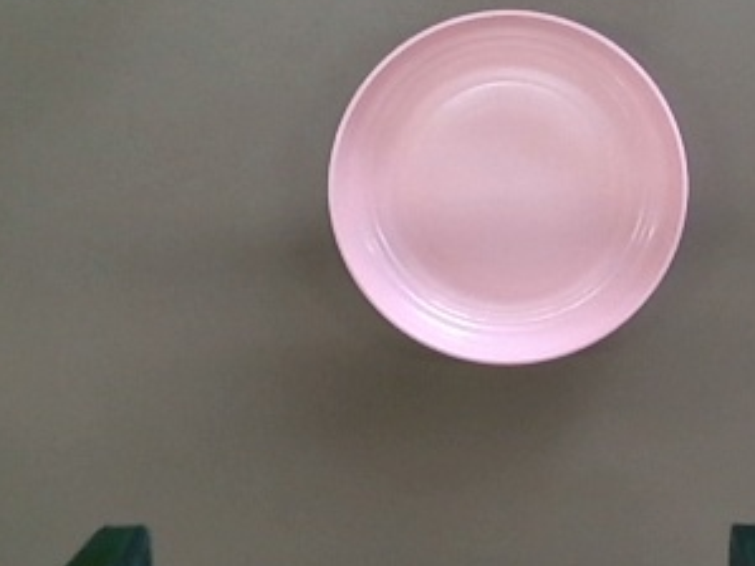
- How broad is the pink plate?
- Approx. 7.8 in
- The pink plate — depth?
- Approx. 22.1 in
